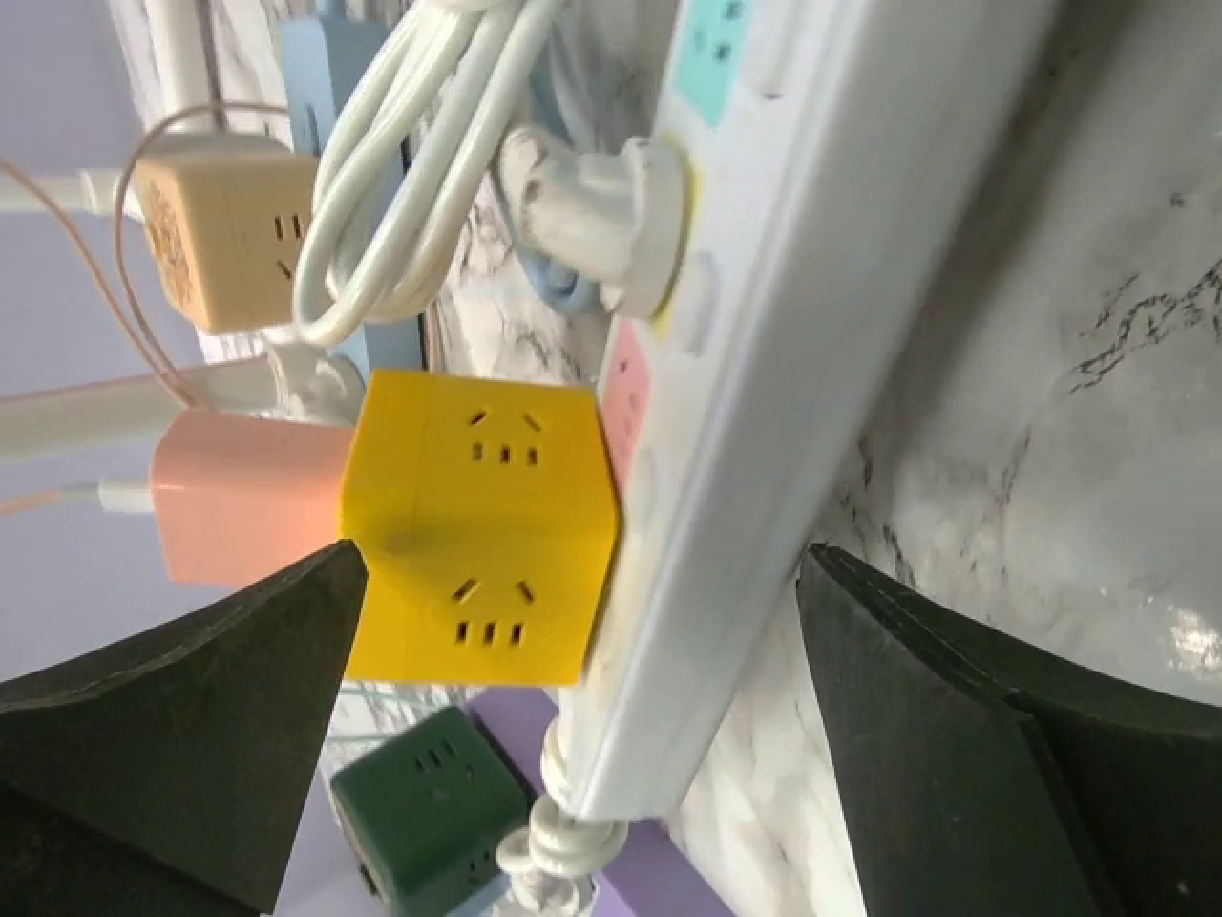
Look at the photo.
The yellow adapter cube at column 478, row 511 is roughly 0.06 meters across.
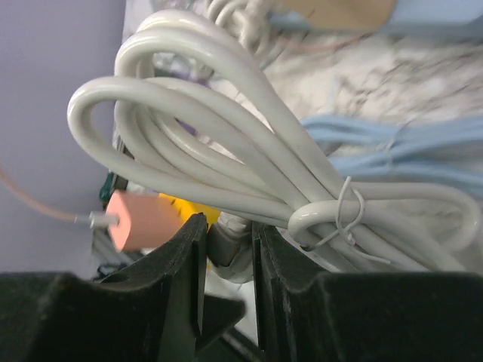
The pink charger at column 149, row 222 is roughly 0.04 meters across.
